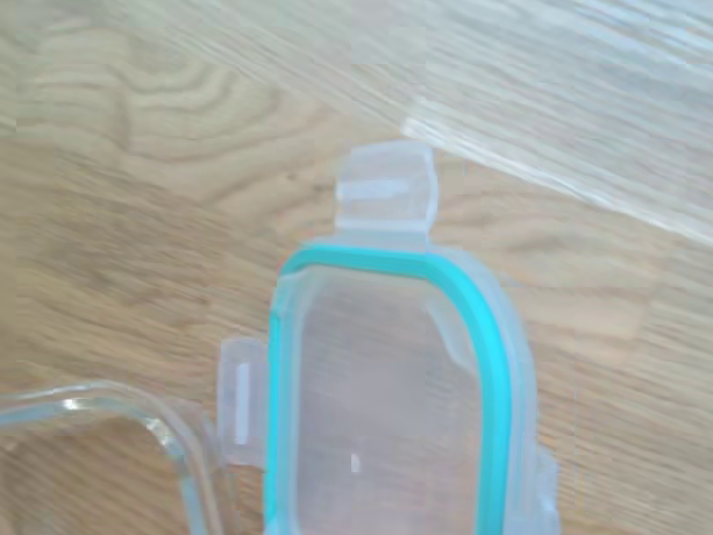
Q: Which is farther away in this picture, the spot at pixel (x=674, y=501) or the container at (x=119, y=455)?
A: container at (x=119, y=455)
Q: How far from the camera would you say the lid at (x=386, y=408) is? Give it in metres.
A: 0.260
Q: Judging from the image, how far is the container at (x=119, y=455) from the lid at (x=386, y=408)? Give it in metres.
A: 0.110
